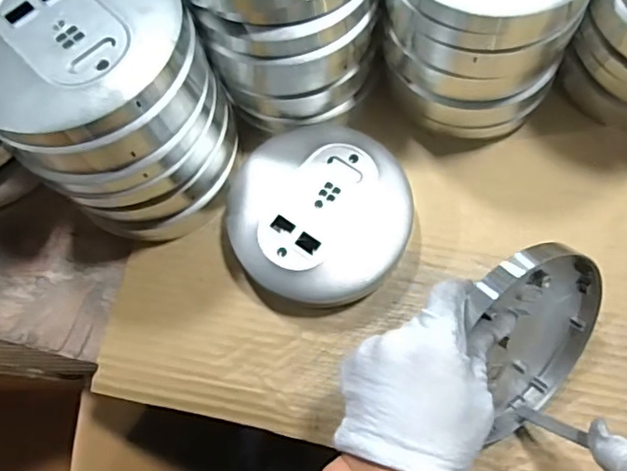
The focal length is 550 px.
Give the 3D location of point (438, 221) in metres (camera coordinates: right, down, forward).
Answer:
(0.099, -0.011, 0.423)

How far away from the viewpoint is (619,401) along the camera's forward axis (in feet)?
1.209

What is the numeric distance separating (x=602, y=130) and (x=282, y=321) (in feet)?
0.986

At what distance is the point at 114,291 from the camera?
1.425ft

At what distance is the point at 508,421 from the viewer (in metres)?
0.370

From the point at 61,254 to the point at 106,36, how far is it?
0.666ft

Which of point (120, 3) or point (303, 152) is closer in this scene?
point (120, 3)

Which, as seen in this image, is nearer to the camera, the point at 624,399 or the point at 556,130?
the point at 624,399

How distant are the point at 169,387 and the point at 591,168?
36.7 centimetres

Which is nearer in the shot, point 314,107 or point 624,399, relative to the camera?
point 624,399

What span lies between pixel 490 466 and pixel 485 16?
0.976 ft

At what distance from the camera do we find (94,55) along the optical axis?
12.25 inches

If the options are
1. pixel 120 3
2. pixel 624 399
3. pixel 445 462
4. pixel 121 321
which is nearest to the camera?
pixel 445 462

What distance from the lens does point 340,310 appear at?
0.409 meters

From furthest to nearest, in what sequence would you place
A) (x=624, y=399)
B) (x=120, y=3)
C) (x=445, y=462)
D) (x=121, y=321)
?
1. (x=121, y=321)
2. (x=624, y=399)
3. (x=120, y=3)
4. (x=445, y=462)

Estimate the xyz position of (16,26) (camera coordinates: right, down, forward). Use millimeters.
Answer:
(-173, -122, 328)

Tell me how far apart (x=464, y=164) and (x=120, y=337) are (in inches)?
11.70

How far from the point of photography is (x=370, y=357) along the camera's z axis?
0.288m

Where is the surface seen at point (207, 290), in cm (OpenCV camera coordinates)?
(-7.9, 4.1, 42.3)

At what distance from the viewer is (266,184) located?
407 millimetres

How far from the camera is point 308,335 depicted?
410 millimetres

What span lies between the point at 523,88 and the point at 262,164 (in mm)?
201

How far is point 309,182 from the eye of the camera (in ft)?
1.324
